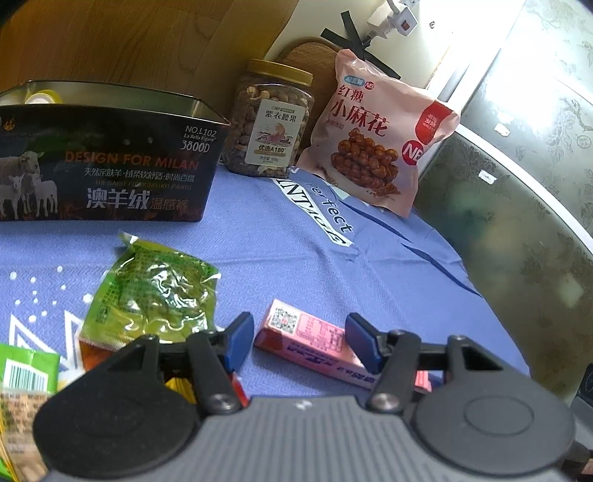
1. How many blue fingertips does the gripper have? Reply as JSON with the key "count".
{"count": 2}
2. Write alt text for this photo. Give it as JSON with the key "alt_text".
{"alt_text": "A robot gripper over a table with a blue cloth, with snack packets, a jar, a pink bag and a black box on it."}
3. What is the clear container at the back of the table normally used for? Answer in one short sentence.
It is used to store food and keep it fresh.
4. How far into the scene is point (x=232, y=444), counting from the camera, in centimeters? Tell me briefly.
Around 4.6 centimetres.
